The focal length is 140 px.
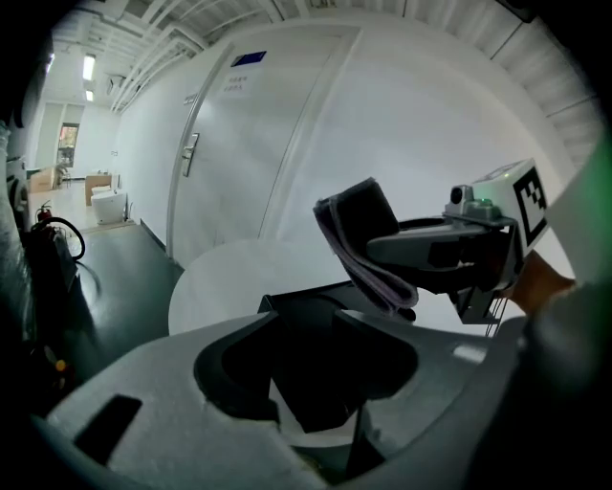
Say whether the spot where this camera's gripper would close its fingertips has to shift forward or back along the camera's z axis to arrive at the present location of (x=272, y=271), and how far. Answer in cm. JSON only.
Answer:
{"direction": "forward", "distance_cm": 23.7}

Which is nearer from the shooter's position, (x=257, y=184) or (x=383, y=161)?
(x=383, y=161)

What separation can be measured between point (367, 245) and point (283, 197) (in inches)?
24.79

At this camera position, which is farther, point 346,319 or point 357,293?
point 357,293

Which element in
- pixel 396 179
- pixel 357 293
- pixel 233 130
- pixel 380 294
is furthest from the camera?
pixel 233 130

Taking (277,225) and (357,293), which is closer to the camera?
(357,293)

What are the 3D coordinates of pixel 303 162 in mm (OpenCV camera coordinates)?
(-10, -377, 624)

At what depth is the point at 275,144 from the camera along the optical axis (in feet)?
2.106

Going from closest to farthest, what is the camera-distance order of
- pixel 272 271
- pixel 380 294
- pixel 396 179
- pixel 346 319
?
pixel 346 319, pixel 380 294, pixel 272 271, pixel 396 179

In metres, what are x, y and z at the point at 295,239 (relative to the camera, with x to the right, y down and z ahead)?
(-0.049, -0.013, 0.709)

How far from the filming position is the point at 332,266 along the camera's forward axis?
501mm

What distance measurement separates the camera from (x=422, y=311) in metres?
0.520

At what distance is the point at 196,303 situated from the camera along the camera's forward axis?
7.36 inches

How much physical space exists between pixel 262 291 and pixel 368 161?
63.5cm

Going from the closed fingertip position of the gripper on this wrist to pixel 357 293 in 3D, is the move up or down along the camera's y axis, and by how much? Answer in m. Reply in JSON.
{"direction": "down", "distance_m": 0.037}

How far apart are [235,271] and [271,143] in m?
0.677

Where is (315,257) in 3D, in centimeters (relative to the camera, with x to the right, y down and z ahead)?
(3.4, 5.6, 51.4)

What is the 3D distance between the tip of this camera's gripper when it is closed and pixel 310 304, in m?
0.060

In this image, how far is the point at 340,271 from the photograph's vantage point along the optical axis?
49.1 cm

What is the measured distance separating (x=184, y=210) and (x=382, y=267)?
137.4cm

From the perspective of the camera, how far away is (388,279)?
0.350 ft

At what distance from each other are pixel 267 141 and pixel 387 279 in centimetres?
82.7

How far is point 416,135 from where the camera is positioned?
458mm

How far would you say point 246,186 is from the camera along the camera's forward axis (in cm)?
73.8

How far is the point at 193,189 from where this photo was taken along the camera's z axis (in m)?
0.872

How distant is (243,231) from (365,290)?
2.643 ft

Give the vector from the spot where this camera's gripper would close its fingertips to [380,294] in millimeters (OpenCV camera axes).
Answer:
(56, -9, 2)
